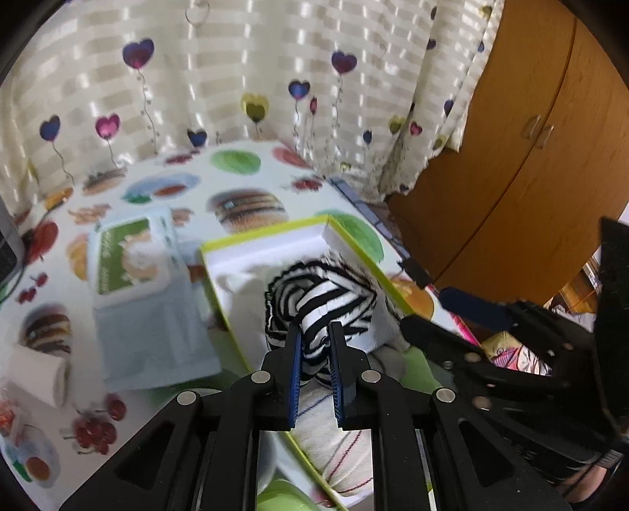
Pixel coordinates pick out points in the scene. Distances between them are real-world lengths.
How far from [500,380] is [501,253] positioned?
86.1 cm

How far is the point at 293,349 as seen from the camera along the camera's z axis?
9.6cm

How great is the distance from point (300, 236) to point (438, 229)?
805 millimetres

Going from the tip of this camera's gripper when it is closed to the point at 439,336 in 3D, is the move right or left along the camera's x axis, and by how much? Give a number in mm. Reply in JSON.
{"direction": "right", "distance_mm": 67}

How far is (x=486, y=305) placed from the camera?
132 millimetres

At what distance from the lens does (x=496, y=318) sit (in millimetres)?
127

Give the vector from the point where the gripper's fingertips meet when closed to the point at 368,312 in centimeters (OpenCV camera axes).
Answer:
(3.3, -0.7, 1.3)

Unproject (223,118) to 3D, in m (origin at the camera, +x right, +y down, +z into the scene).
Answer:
(-0.190, -0.310, 0.413)

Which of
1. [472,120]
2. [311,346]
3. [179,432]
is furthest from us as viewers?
[472,120]

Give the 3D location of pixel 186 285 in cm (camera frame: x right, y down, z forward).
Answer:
(-8.8, 1.3, 15.1)

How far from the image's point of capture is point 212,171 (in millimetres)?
350

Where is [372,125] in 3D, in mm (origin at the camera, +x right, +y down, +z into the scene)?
(174, -421, 619)

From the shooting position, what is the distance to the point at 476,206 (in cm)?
72.0

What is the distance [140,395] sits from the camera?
13.6cm

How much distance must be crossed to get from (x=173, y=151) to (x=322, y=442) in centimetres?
50.4

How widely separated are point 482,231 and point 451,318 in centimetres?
67.2

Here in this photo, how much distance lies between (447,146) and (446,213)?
262 millimetres

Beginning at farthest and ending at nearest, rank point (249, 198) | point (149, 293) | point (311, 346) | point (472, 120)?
point (472, 120)
point (249, 198)
point (149, 293)
point (311, 346)

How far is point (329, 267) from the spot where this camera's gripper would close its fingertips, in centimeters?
4.2

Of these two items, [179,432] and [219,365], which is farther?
[219,365]

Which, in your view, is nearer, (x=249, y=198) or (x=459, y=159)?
(x=249, y=198)

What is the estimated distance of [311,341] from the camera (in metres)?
0.11

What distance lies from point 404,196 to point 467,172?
298 millimetres

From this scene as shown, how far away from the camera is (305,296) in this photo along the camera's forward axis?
130mm

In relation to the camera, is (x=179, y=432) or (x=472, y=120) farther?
(x=472, y=120)

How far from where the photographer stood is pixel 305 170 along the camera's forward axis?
0.41m

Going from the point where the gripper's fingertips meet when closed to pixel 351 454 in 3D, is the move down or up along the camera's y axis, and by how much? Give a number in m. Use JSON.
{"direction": "down", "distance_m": 0.078}
